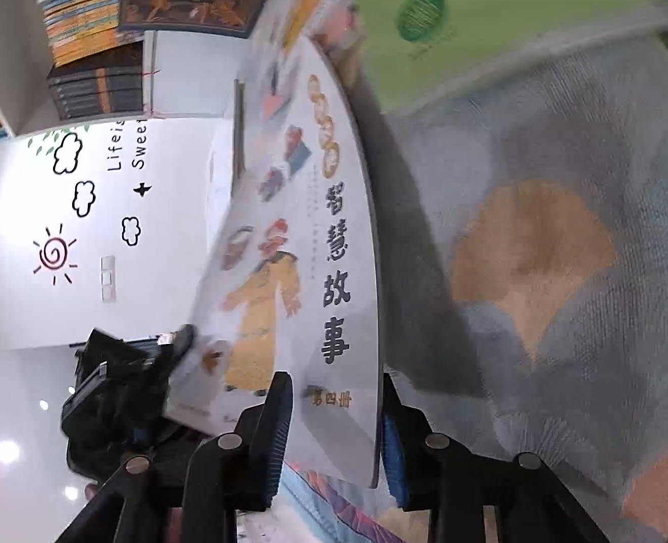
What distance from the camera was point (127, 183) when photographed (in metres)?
1.49

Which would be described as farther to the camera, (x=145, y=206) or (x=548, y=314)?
(x=145, y=206)

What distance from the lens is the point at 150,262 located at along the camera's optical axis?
1516mm

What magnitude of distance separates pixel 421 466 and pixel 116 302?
1.81 m

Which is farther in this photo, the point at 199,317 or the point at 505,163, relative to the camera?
the point at 199,317

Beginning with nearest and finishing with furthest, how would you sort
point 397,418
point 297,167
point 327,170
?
point 397,418
point 327,170
point 297,167

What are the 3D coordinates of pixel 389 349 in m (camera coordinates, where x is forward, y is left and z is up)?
(0.118, -0.022, -0.030)

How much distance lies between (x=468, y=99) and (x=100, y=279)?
185.7cm

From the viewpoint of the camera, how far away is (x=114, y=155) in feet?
4.80

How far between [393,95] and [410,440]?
119mm

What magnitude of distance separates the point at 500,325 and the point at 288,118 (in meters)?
0.18

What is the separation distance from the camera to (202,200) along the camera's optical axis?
165.7 centimetres

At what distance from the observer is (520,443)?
6.4 centimetres

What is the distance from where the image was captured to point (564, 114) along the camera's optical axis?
5.1 cm

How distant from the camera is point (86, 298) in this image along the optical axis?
1.32 metres

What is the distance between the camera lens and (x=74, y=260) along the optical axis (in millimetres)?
1298

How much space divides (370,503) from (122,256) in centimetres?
179.0

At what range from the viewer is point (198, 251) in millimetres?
1629

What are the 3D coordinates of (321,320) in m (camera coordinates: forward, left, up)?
(0.127, 0.005, -0.020)

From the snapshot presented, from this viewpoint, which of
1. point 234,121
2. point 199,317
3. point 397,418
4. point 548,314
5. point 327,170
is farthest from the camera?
point 234,121

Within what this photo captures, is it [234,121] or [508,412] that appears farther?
[234,121]

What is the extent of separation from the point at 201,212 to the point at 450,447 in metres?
1.81

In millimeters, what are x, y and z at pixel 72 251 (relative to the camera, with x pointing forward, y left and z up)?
(1294, 1466, 158)
